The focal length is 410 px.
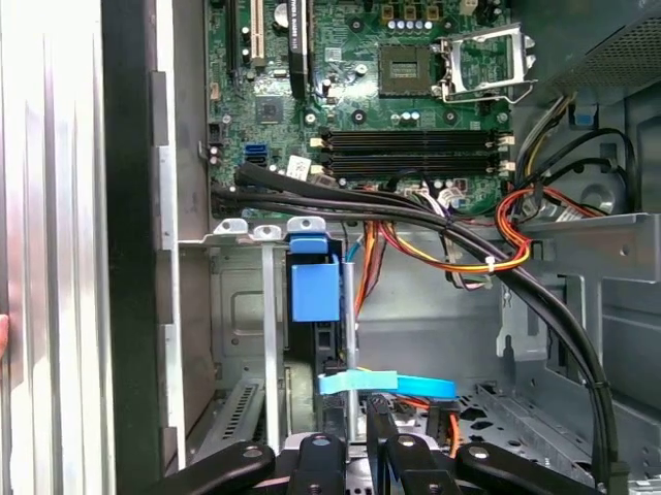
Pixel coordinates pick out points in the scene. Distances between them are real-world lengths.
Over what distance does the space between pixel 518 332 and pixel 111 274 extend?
26.3cm

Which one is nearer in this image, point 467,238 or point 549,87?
point 467,238

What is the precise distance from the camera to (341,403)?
196 mm

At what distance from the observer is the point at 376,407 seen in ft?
0.46

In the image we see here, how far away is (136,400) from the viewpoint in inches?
6.54

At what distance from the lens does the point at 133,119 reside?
16.6 cm

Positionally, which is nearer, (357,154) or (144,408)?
(144,408)

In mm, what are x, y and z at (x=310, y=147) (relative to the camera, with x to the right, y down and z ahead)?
(-16, -83, 325)

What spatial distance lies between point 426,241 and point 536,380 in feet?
0.45

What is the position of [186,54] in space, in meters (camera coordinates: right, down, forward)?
(-0.099, -0.136, 0.279)

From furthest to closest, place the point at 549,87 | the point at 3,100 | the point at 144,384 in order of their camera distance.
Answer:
the point at 3,100
the point at 549,87
the point at 144,384

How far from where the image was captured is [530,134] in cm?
33.1

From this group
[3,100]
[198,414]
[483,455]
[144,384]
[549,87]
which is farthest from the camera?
[3,100]

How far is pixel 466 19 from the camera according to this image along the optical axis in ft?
1.09

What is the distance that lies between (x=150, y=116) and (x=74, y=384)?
275 mm

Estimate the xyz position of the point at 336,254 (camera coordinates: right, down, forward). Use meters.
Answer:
(0.003, 0.001, 0.199)

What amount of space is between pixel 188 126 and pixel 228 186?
5.7 centimetres

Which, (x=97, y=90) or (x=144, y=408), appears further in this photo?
(x=97, y=90)

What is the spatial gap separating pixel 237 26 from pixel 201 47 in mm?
32

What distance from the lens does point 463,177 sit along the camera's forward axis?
333 mm

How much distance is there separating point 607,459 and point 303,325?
0.563 feet

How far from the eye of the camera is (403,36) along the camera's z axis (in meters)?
0.33

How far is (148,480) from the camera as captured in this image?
16.7 cm
